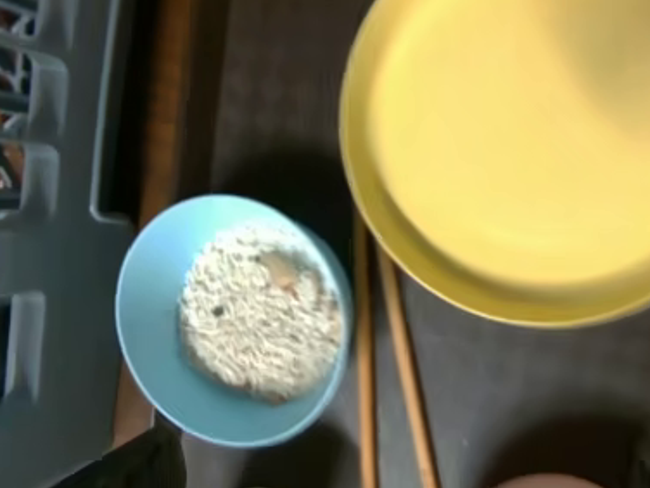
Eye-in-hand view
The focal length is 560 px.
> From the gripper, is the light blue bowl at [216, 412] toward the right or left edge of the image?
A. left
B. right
A.
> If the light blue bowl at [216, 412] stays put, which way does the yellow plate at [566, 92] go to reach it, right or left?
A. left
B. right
A.
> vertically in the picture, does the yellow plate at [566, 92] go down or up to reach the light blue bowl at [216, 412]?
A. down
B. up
A.
